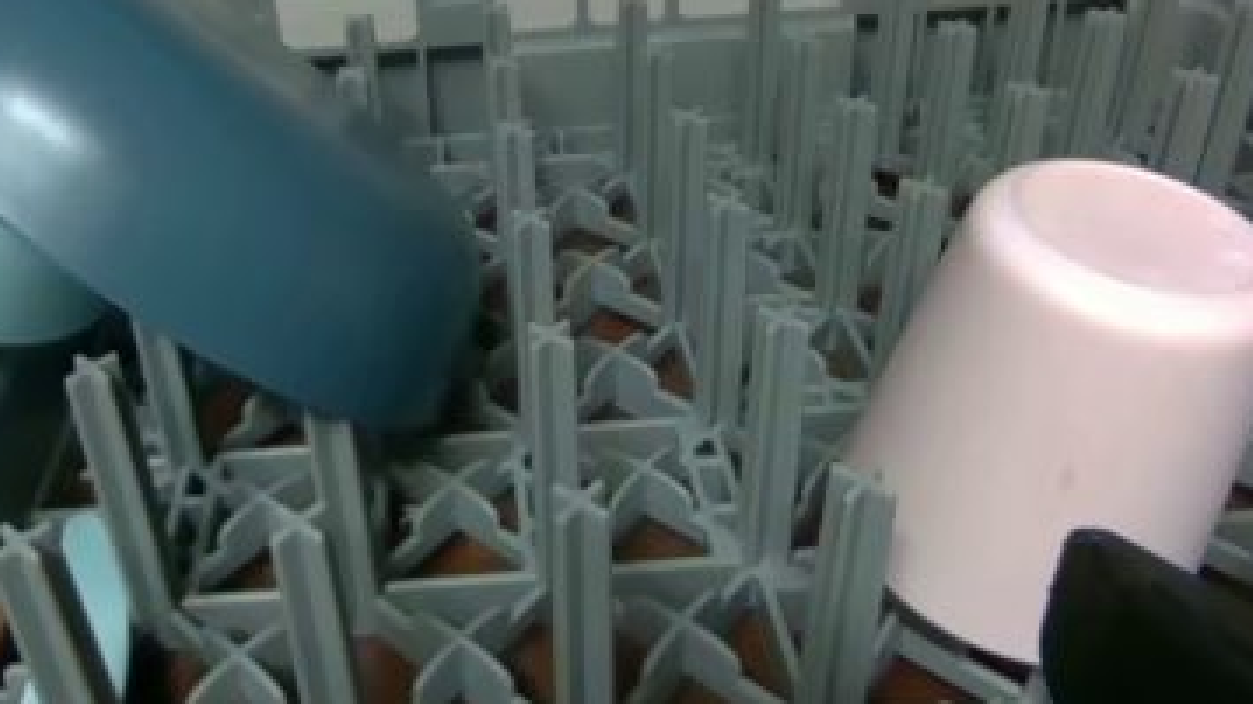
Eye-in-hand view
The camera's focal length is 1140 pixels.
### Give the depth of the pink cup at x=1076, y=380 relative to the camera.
About 204 millimeters.

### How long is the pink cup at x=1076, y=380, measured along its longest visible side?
About 104 millimeters.

